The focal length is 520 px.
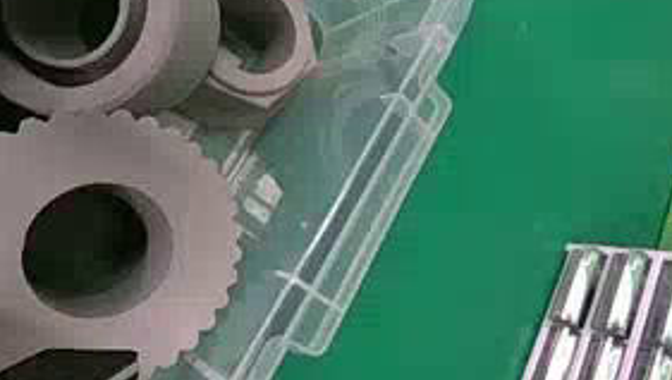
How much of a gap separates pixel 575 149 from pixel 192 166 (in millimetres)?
417

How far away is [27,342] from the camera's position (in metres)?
0.193

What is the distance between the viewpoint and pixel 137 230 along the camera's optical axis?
26.1 centimetres

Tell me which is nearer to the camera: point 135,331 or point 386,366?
point 135,331

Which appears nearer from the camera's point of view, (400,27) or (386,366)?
(400,27)

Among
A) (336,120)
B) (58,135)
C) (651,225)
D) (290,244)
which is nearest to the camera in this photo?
(58,135)

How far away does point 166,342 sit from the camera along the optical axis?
0.212 m

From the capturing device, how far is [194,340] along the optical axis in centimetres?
21.7

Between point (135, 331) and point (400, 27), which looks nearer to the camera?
point (135, 331)

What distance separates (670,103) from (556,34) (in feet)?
0.738

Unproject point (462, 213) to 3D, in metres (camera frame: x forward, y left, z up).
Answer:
(0.428, -0.107, -0.020)

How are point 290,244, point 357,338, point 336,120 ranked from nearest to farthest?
point 290,244
point 336,120
point 357,338

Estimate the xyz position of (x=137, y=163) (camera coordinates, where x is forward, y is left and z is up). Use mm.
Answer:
(204, 75, 10)

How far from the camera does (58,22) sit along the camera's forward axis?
234 millimetres

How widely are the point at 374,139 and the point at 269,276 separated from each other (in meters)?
0.071

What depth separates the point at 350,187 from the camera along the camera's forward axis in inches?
8.44

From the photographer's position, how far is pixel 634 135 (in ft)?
1.822

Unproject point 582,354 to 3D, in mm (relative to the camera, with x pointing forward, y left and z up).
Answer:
(414, -204, -137)

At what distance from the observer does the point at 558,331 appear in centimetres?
44.2

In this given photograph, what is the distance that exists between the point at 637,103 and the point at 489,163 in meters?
0.257

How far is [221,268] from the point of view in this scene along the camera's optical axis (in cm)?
22.0

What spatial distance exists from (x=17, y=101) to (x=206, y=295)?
0.111 metres

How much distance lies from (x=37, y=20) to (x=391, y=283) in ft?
0.902
